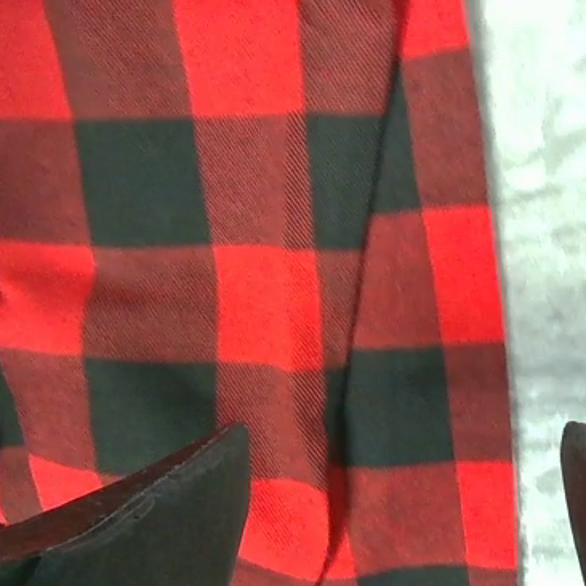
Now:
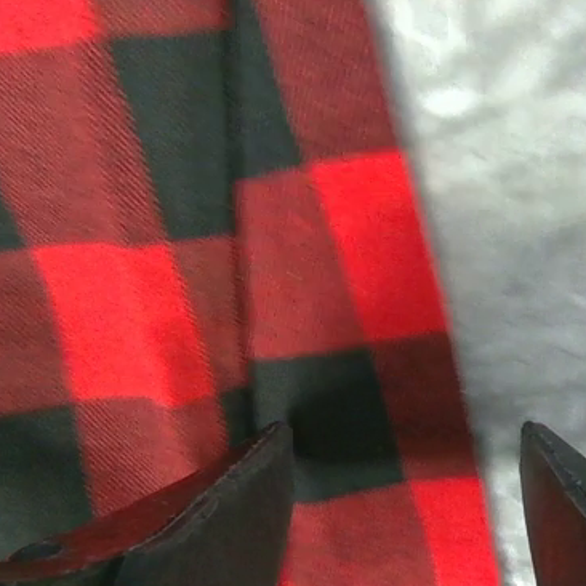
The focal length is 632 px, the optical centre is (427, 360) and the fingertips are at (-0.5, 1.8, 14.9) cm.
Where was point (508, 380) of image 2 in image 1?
[543, 388]
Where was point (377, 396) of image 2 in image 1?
[444, 387]
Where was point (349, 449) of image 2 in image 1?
[414, 427]
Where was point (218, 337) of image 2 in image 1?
[335, 325]
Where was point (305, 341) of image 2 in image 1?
[395, 338]
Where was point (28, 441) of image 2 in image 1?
[181, 384]
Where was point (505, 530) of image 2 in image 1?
[525, 517]
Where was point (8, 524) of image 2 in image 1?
[156, 444]
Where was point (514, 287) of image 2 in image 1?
[556, 316]
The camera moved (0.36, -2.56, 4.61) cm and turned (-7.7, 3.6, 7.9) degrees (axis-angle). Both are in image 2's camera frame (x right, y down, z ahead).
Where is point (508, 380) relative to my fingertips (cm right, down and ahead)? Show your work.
In image 1: (543, 388)
Lens distortion: small
With the camera's turn undone = (543, 388) rotated by (7.7, -3.6, -7.9) degrees = (500, 290)
Parallax in y = 290 - 380 = -90 px
Pixels from centre = 290 - 360 = -70 px
Depth = (focal length × move down - pixels from centre × move ahead) / parallax = (632 × (-2.56) - (-70) × 4.61) / (-90) = (-1617.92 - (-322.7)) / (-90) = -1295.22 / (-90) = 14.4 cm
Right of the camera = (x - centre x) × depth / focal length = (508 - 427) × 14.4 / 632 = 1.8 cm
Down from the camera = (y - centre y) × depth / focal length = (380 - 360) × 14.4 / 632 = 0.5 cm
From the fingertips = (right, down, depth) - fingertips = (1.8, 0.5, 14.4) - (-0.5, 1.8, 14.9) = (2.3, -1.3, -0.5) cm
Would the fingertips close on that exact spot? maybe
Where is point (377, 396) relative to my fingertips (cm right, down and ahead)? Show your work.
In image 1: (444, 387)
Lens distortion: small
With the camera's turn undone = (444, 387) rotated by (7.7, -3.6, -7.9) degrees = (402, 302)
Parallax in y = 302 - 396 = -94 px
Pixels from centre = 302 - 360 = -58 px
Depth = (focal length × move down - pixels from centre × move ahead) / parallax = (632 × (-2.56) - (-58) × 4.61) / (-94) = (-1617.92 - (-267.38)) / (-94) = -1350.54 / (-94) = 14.4 cm
Right of the camera = (x - centre x) × depth / focal length = (377 - 427) × 14.4 / 632 = -1.1 cm
Down from the camera = (y - centre y) × depth / focal length = (396 - 360) × 14.4 / 632 = 0.8 cm
From the fingertips = (right, down, depth) - fingertips = (-1.1, 0.8, 14.4) - (-0.5, 1.8, 14.9) = (-0.6, -1.0, -0.5) cm
Would the fingertips close on that exact spot? maybe
